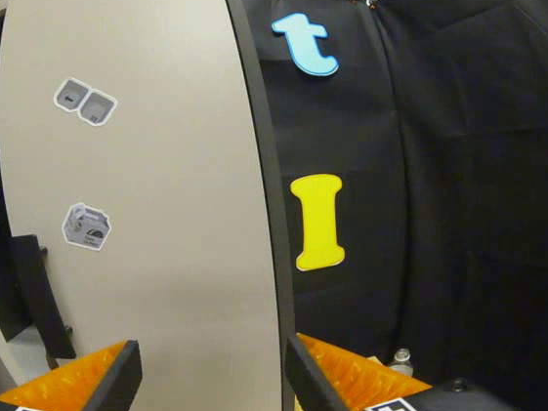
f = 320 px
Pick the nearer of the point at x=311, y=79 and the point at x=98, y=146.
The point at x=98, y=146 sits closer.
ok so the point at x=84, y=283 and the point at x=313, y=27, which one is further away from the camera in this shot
The point at x=313, y=27, by depth.
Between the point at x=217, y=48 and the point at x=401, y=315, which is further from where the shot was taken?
Looks like the point at x=401, y=315.
